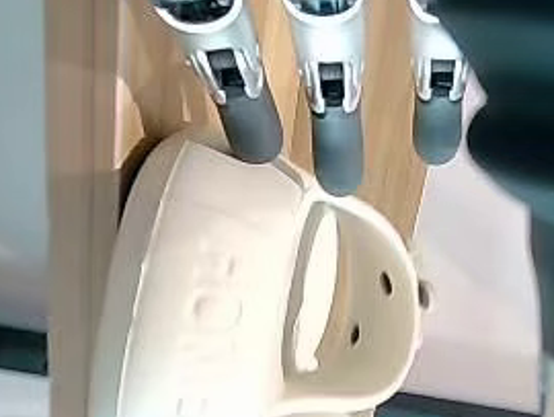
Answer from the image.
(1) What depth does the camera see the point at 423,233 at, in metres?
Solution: 0.377 m.
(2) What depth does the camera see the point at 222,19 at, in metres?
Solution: 0.108 m.
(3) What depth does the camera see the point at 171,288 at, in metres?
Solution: 0.126 m.
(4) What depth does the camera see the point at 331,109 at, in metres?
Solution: 0.136 m.
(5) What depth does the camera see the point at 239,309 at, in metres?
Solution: 0.134 m.
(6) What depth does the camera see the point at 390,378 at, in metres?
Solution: 0.277 m.
